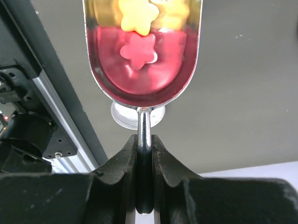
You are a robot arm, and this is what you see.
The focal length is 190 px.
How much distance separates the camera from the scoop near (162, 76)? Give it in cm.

12.2cm

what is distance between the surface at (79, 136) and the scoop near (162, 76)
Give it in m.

0.287m

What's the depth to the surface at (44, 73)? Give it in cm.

27.3cm

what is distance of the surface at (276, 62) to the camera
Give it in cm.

27.0cm

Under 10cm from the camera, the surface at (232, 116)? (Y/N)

N

